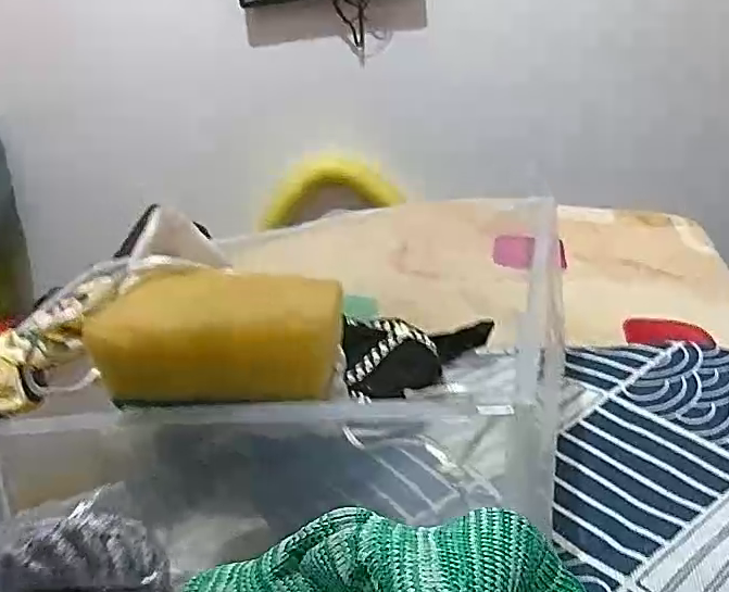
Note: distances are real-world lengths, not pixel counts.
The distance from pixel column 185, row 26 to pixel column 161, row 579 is 158 centimeters.
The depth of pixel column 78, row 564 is 17 centimeters.
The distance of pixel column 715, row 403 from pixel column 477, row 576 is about 18 centimeters.
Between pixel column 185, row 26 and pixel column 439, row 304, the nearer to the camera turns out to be pixel column 439, row 304.
